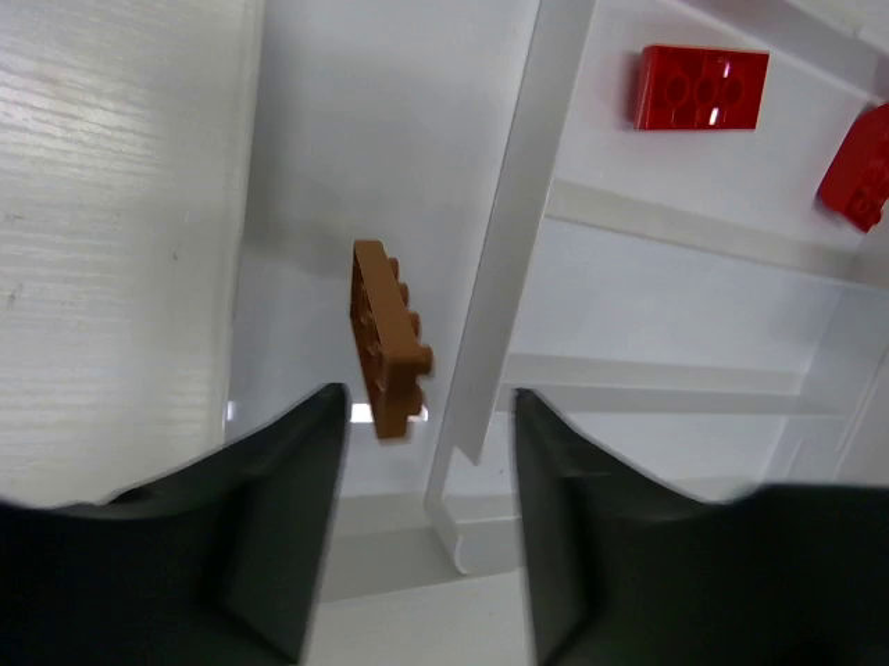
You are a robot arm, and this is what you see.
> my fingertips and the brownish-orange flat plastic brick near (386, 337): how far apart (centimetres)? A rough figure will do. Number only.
2
